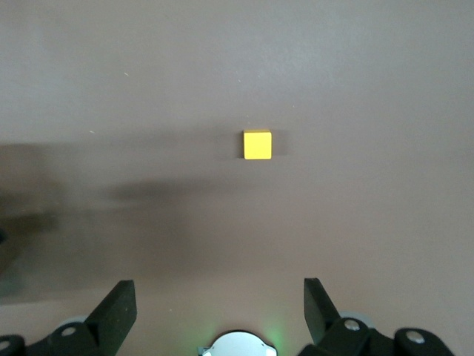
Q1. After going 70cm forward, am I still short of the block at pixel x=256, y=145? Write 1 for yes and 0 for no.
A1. 0

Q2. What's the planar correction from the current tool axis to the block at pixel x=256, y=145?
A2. 0.048m to the right, 0.078m up

